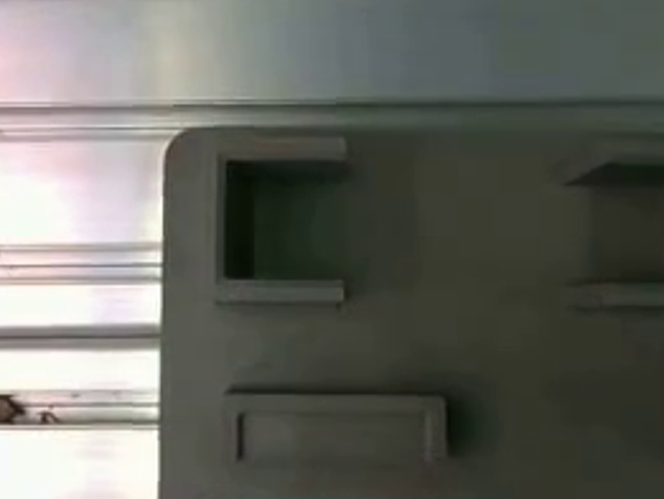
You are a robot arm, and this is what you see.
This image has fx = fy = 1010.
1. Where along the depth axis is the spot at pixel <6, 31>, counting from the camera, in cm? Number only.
27.9
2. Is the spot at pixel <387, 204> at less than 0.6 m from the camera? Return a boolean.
true
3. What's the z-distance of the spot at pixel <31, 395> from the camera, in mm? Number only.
276
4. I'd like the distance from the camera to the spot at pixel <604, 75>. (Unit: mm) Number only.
284
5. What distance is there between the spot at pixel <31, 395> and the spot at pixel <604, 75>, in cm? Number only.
18.2
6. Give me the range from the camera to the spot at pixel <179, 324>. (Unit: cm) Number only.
27.0
